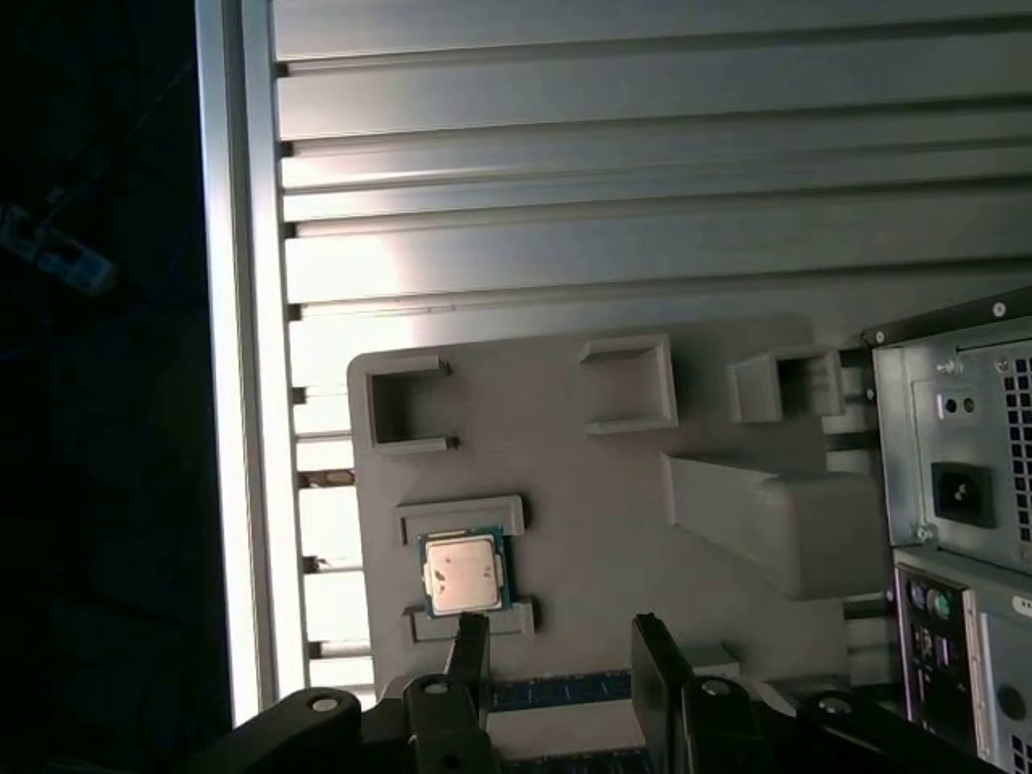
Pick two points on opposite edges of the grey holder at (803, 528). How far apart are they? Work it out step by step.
Actual span ≈ 2.8 cm
Opposite edges: (767, 582), (778, 474)
Span in the image = sqrt((778 - 767)^2 + (582 - 474)^2) = 109 px
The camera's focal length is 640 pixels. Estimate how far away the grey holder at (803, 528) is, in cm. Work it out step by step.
Distance from the camera = focal length * actual span / span in the image = 640 * 2.8 / 109 = 16.4 cm
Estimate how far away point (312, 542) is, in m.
0.299
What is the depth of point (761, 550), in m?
0.166
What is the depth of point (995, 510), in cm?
24.4
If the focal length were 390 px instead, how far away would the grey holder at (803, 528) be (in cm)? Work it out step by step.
Distance from the camera = focal length * actual span / span in the image = 390 * 2.8 / 109 = 10.0 cm
